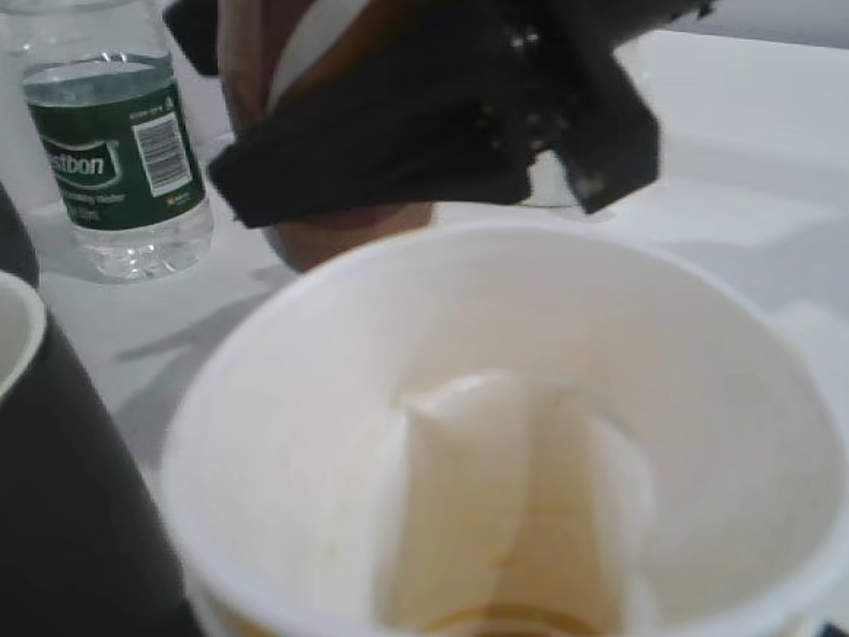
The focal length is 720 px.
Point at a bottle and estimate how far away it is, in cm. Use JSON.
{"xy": [92, 59], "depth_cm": 27.2}
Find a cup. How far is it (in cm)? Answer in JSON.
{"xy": [290, 522], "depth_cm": 8.9}
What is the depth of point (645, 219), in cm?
34.7
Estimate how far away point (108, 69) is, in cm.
27.4
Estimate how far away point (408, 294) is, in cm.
10.3
